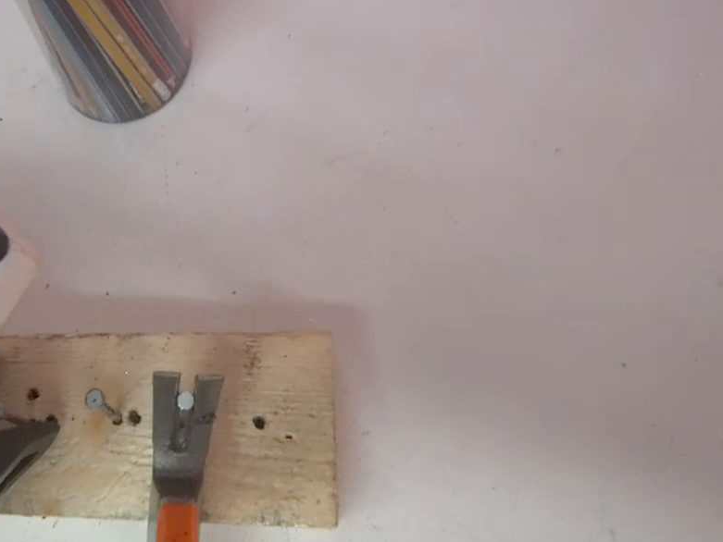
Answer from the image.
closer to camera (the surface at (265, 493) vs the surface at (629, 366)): surface at (265, 493)
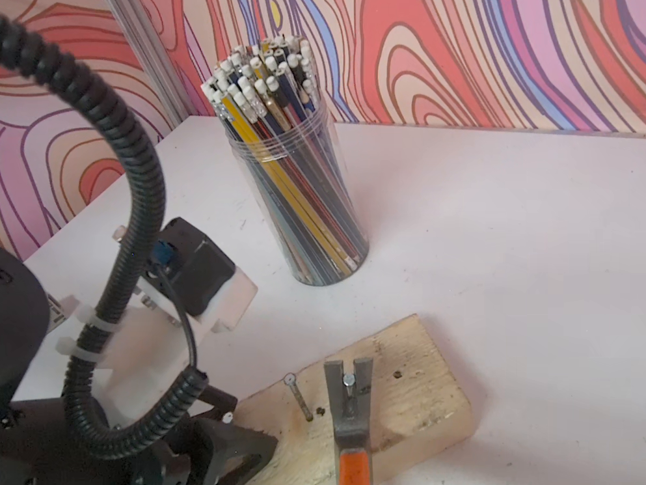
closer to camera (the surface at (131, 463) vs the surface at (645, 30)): surface at (131, 463)
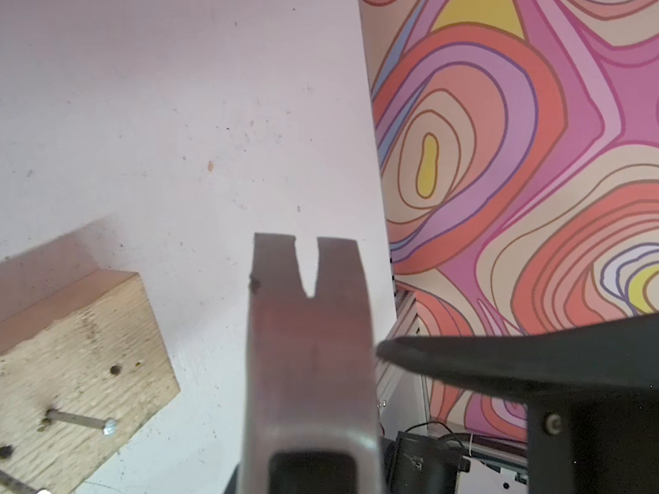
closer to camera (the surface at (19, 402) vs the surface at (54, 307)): surface at (19, 402)
